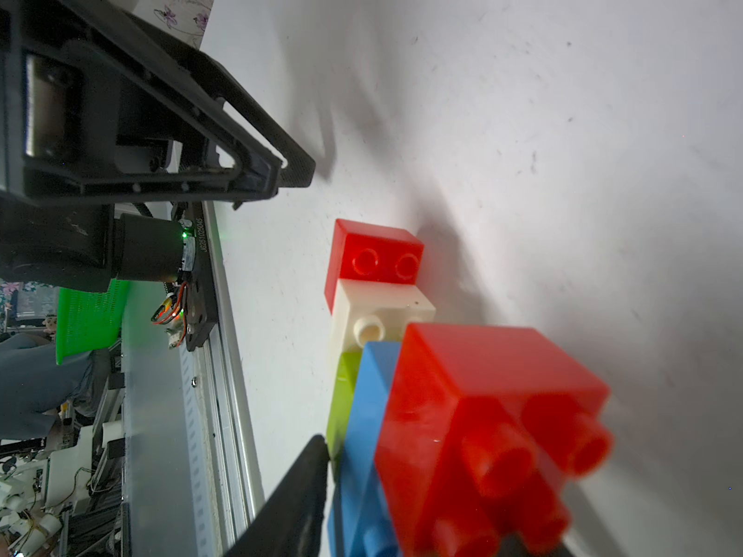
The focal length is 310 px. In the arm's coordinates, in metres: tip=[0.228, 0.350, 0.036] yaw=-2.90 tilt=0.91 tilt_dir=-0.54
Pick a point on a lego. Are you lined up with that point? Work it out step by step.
Lego: pixel (376, 252)
Spot straight below the gripper: (391, 455)
Error right in the picture ≈ -0.008 m
Error up in the picture ≈ 0.060 m
Picture right, in the arm's axes = (cos(yaw), sin(yaw)) = (cos(-2.90), sin(-2.90)) = (-0.971, -0.239)
Picture up, in the arm's axes = (-sin(yaw), cos(yaw)) = (0.239, -0.971)
Move = error right × picture right + error up × picture up = -0.008 × (-0.971, -0.239) + 0.060 × (0.239, -0.971) = (0.022, -0.056) m
Goal = tip + move = (0.228, 0.350) + (0.022, -0.056) = (0.250, 0.294) m
Distance to move = √(0.022² + (-0.056)²) = 0.060 m
Lined up (within 0.02 m)? 0.060 ≥ 0.02, so no
